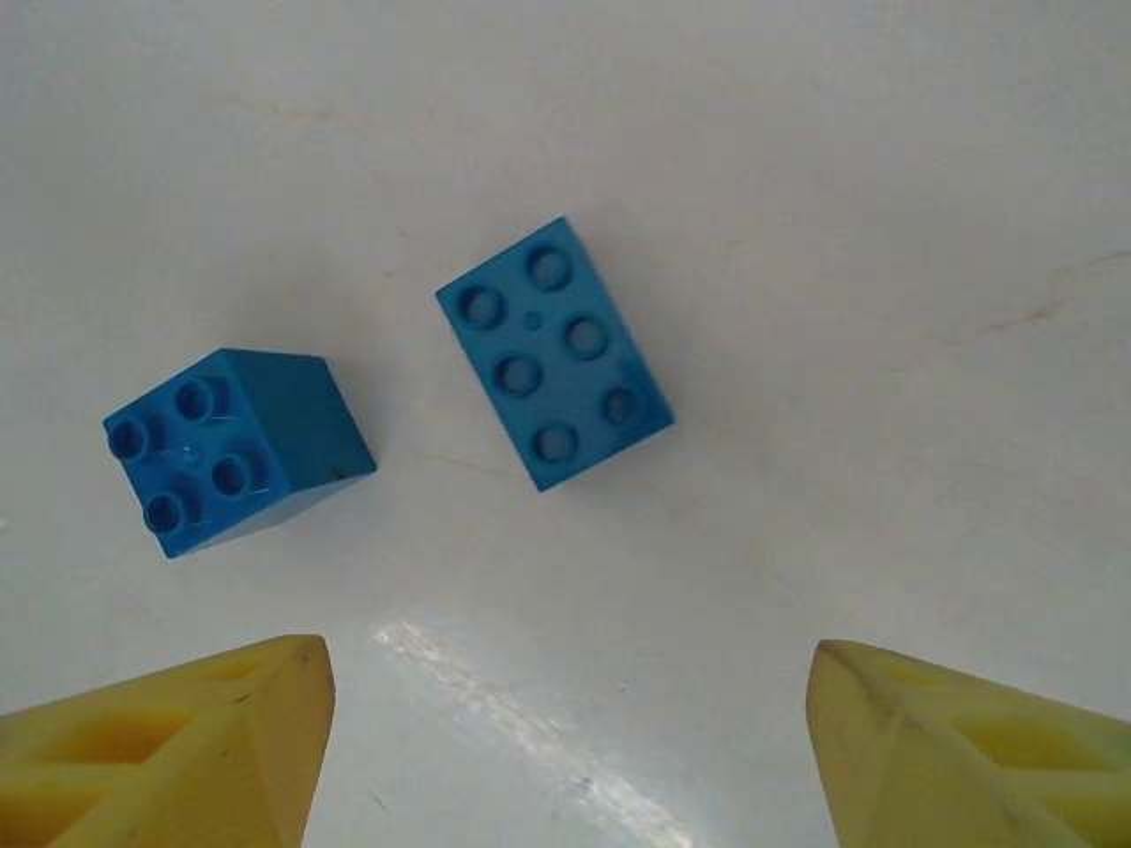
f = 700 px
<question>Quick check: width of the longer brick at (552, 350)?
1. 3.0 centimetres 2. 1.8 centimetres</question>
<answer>1. 3.0 centimetres</answer>
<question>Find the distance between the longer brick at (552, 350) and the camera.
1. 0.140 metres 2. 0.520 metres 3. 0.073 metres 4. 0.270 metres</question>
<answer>1. 0.140 metres</answer>
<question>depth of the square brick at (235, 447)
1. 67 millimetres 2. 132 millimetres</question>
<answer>2. 132 millimetres</answer>
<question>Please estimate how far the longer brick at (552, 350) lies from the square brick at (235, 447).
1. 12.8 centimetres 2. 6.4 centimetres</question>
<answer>2. 6.4 centimetres</answer>
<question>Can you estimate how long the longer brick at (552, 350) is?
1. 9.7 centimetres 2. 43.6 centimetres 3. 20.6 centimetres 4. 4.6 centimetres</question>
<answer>4. 4.6 centimetres</answer>
